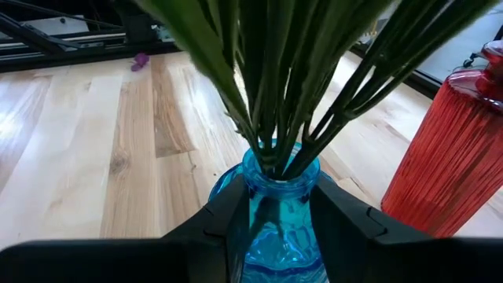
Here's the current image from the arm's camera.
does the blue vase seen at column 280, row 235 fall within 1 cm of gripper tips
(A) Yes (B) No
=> (B)
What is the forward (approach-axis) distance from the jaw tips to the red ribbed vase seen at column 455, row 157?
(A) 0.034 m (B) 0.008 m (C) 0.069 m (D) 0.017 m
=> (A)
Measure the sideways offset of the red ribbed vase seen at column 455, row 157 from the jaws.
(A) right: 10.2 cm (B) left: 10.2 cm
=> (A)
